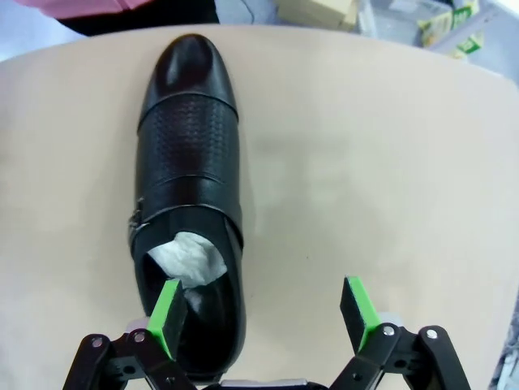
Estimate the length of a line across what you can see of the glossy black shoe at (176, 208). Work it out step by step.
Real size: about 6.8 cm
Opposite edges: (135, 210), (239, 207)
Size in pixels = sqrt((239 - 135)^2 + (210 - 207)^2) = 104 px
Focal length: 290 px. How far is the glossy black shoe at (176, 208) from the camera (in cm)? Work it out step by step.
Distance from the camera = focal length * real size / size in pixels = 290 * 6.8 / 104 = 19.0 cm
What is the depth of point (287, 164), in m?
0.259
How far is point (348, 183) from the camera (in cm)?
26.3
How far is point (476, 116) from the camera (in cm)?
27.2
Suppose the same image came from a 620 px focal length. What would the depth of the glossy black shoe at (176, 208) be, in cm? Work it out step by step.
Distance from the camera = focal length * real size / size in pixels = 620 * 6.8 / 104 = 40.5 cm
